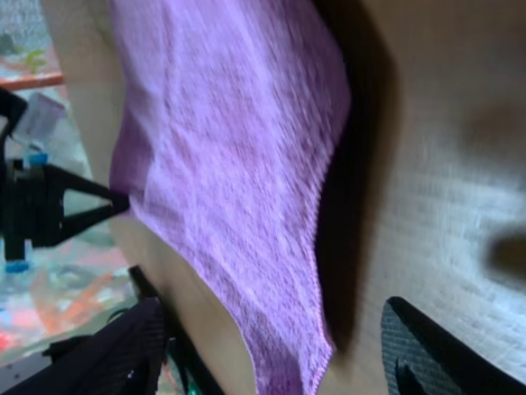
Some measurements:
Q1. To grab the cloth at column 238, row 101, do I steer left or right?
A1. Left

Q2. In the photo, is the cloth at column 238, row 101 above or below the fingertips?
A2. Above

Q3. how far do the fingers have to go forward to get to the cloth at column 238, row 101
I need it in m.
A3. ~0.106 metres

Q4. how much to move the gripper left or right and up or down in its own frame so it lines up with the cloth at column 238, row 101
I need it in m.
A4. 0.015 metres to the left, 0.038 metres up

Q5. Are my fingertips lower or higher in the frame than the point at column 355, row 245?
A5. Lower

